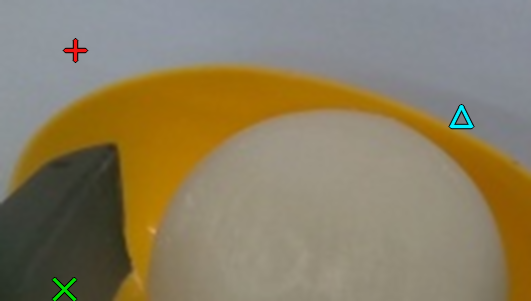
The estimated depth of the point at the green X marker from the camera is 76 mm.
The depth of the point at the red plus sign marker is 206 mm.
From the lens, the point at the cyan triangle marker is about 177 mm away.
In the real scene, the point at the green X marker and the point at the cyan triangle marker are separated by 134 mm, point to point.
